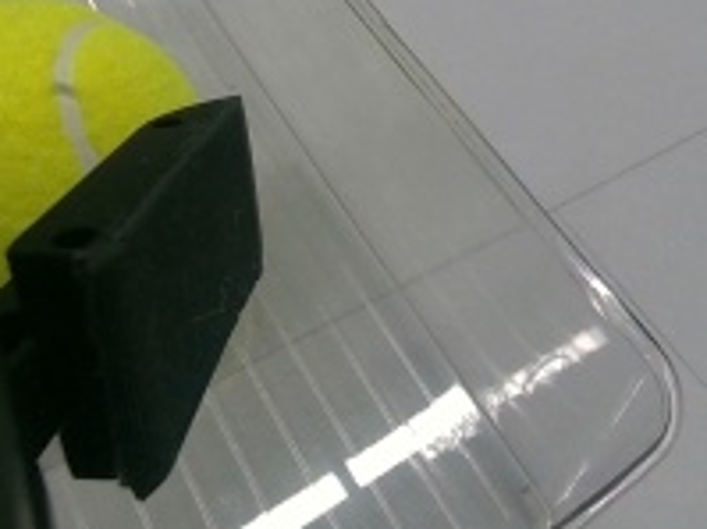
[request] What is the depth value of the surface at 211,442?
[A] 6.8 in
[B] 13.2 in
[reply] A
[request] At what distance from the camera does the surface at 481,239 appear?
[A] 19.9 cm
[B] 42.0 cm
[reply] A
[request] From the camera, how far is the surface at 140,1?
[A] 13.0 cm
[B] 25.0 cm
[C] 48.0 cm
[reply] B
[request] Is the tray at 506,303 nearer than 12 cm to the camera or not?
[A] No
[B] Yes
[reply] A
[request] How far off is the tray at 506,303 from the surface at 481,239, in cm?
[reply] 2.0 cm.
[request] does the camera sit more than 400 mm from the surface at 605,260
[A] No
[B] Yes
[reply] A
